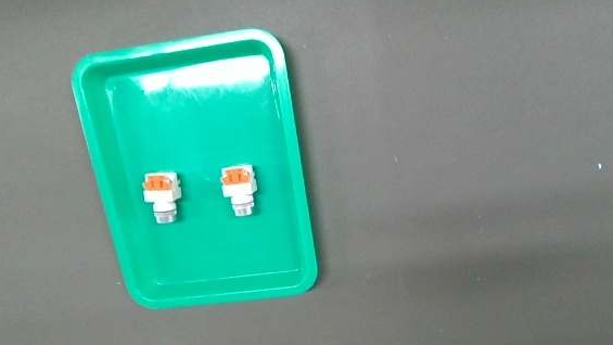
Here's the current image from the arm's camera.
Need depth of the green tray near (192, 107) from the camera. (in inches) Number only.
21.0
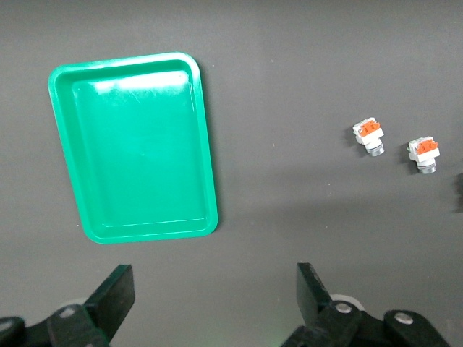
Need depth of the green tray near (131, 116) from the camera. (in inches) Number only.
20.3
